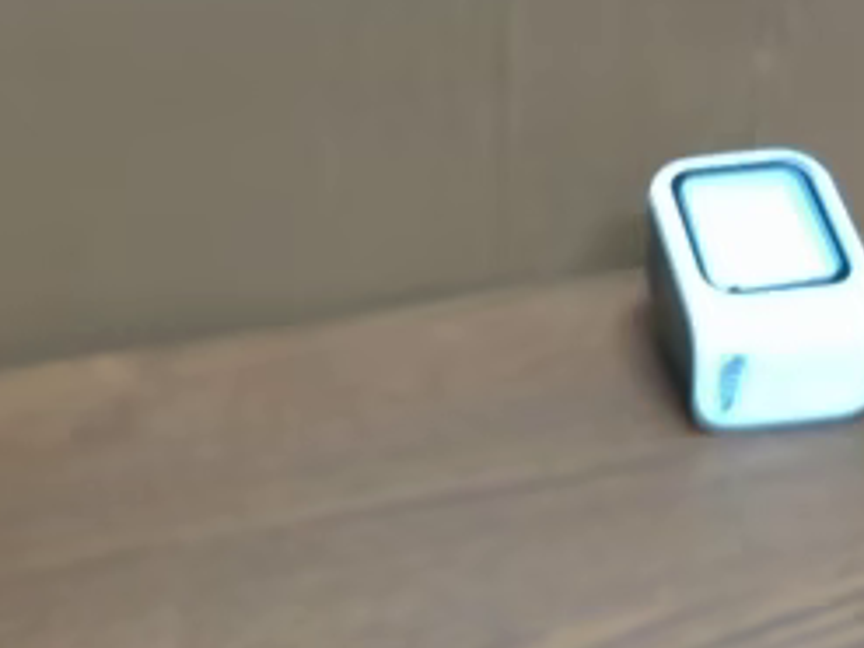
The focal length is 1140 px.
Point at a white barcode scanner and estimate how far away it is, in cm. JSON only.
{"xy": [771, 309], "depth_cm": 52.7}
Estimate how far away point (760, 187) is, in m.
0.572
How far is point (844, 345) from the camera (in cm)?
52.6
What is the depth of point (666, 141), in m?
0.651
